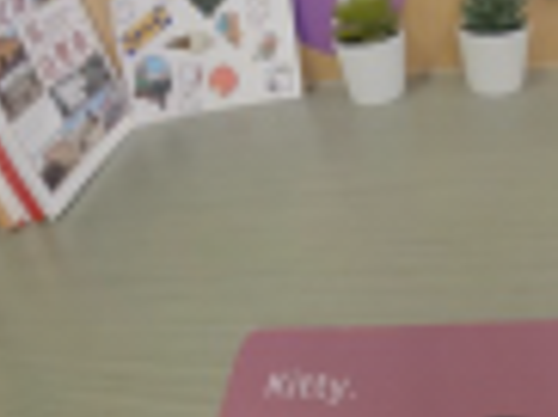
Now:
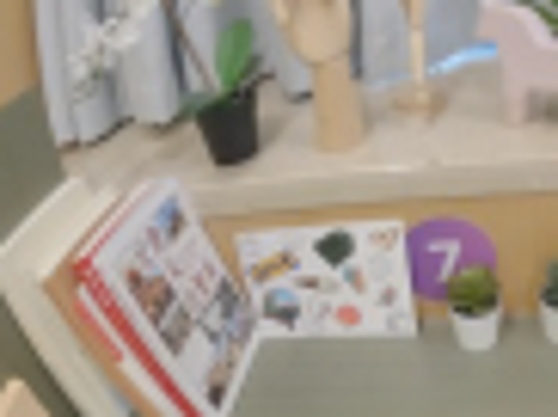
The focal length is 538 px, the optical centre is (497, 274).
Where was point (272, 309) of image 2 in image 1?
[144, 85]
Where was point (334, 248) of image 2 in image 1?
out of view
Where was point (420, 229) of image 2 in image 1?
out of view
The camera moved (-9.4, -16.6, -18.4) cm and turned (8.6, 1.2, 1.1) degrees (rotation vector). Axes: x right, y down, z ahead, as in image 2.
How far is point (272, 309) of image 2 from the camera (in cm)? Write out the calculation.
Match in image 1: (144, 85)
Lens distortion: too large to triangulate
Depth by eye ≈ 64.9 cm
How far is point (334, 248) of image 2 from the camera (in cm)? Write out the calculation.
Match in image 1: out of view, so can't triangulate
Depth by eye ≈ 61.3 cm
